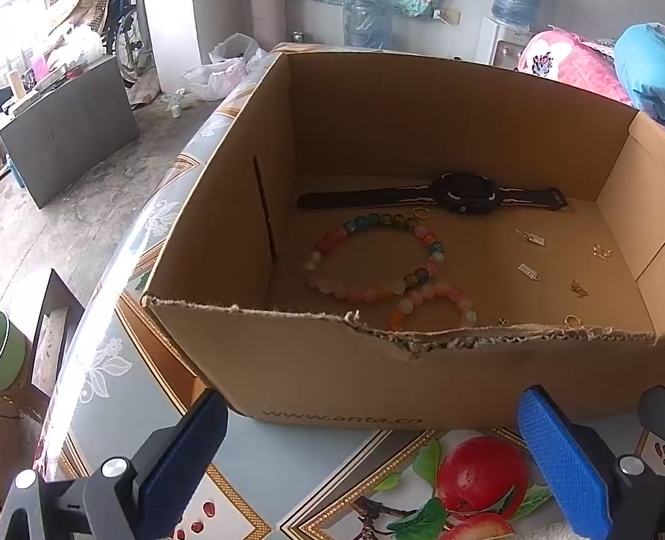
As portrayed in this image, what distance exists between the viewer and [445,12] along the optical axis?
1641 mm

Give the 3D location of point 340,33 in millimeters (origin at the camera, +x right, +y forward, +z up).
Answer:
(6, 1842, 1406)

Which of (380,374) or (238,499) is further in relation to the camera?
(238,499)

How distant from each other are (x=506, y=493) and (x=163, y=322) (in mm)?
180

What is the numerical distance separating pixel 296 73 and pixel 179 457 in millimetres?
256

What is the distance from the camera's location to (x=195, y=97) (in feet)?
5.04

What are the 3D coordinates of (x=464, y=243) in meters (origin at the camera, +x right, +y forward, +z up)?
(0.097, 0.258, 0.021)

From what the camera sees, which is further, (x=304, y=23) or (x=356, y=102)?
(x=304, y=23)

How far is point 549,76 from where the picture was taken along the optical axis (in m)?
0.65

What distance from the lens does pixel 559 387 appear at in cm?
11.8

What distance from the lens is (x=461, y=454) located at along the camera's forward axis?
6.51 inches

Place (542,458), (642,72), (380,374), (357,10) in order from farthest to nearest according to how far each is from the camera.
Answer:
(357,10)
(642,72)
(380,374)
(542,458)

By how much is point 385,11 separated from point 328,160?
6.142 feet

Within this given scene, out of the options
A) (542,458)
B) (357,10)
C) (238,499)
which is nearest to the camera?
(542,458)

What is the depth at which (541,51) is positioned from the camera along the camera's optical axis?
2.319 ft

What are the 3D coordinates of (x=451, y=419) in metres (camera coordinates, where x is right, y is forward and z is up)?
(0.056, 0.157, -0.072)

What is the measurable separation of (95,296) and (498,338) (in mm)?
281

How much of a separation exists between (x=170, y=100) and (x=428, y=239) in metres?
1.75

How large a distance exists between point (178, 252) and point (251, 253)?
82 mm

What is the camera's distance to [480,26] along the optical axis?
5.420ft

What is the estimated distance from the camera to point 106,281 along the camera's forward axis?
0.25m

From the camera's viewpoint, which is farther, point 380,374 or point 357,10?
point 357,10

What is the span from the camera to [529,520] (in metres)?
0.14
